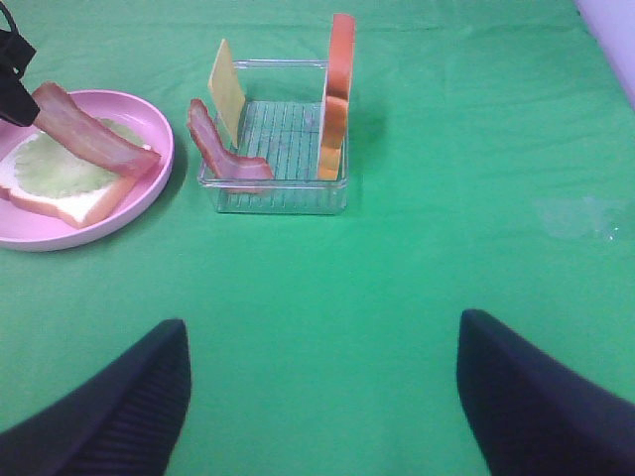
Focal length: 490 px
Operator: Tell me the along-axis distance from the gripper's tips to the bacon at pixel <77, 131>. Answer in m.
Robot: Around 0.359 m forward.
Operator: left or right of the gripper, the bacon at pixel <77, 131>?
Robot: Left, that's it.
